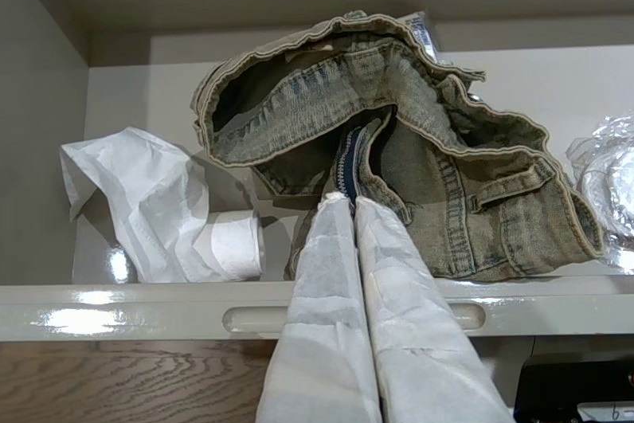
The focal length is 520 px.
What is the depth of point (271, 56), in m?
0.31
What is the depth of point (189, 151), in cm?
49.0
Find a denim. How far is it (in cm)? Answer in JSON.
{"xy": [341, 89], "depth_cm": 32.6}
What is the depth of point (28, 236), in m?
0.42
